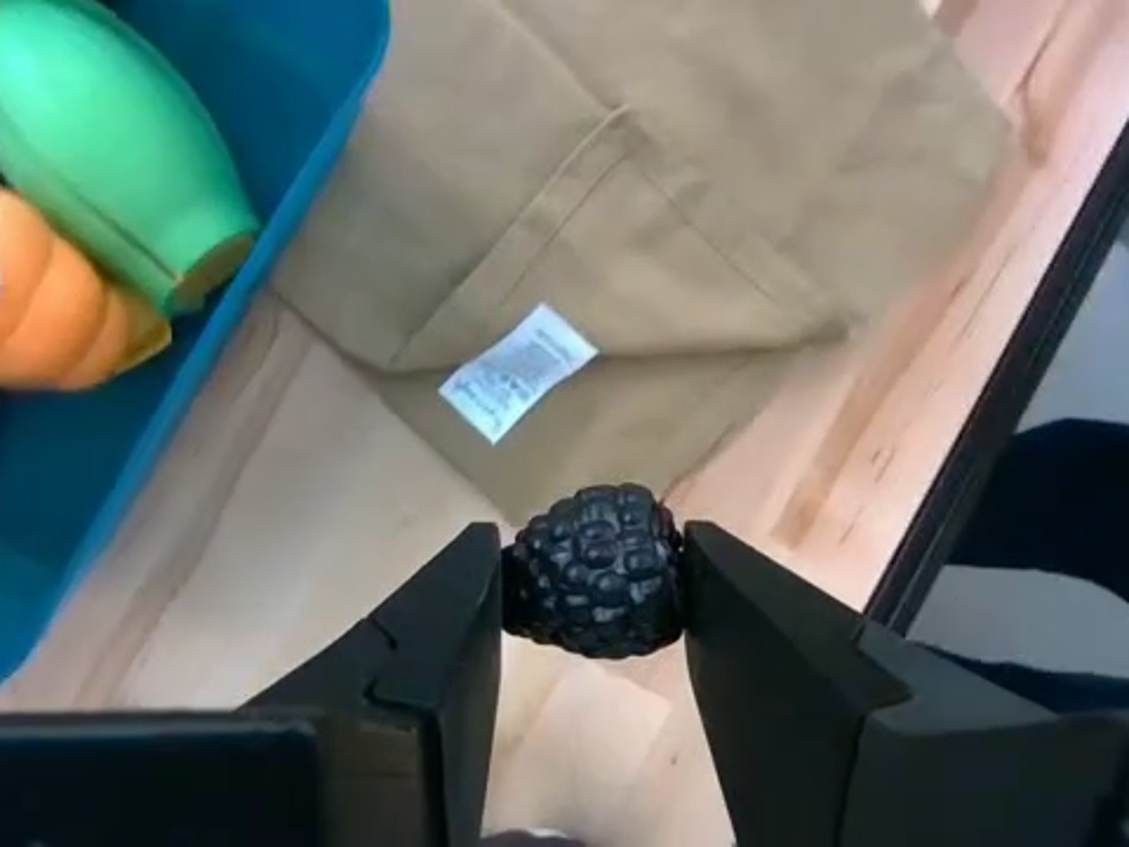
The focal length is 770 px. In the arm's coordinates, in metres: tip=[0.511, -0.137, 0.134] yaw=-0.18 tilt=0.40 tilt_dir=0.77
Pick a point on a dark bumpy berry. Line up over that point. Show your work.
Dark bumpy berry: pixel (593, 554)
Going straight down, the gripper lands at: (604, 563)
Offset right in the image ~ -0.005 m
Offset up in the image ~ 0.003 m
Image right, in the arm's axes = (cos(yaw), sin(yaw)) = (cos(-0.18), sin(-0.18)) = (0.984, -0.179)
Image up, in the arm's axes = (-sin(yaw), cos(yaw)) = (0.179, 0.984)
Move = offset right * image right + offset up * image up = -0.005 * (0.984, -0.179) + 0.003 * (0.179, 0.984) = (-0.004, 0.004) m
Target = tip + move = (0.511, -0.137) + (-0.004, 0.004) = (0.507, -0.133) m
Length of the move = sqrt((-0.004)**2 + 0.004**2) = 0.006 m
Lined up before the move (within 0.02 m)? 0.006 < 0.02, so yes
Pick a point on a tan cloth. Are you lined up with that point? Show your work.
Tan cloth: pixel (683, 168)
Going straight down, the gripper lands at: (604, 563)
Offset right in the image ~ 0.072 m
Offset up in the image ~ 0.102 m
Image right, in the arm's axes = (cos(yaw), sin(yaw)) = (cos(-0.18), sin(-0.18)) = (0.984, -0.179)
Image up, in the arm's axes = (-sin(yaw), cos(yaw)) = (0.179, 0.984)
Move = offset right * image right + offset up * image up = 0.072 * (0.984, -0.179) + 0.102 * (0.179, 0.984) = (0.089, 0.087) m
Target = tip + move = (0.511, -0.137) + (0.089, 0.087) = (0.600, -0.050) m
Length of the move = sqrt(0.089**2 + 0.087**2) = 0.124 m
Lined up (within 0.02 m)? 0.124 >= 0.02, so no
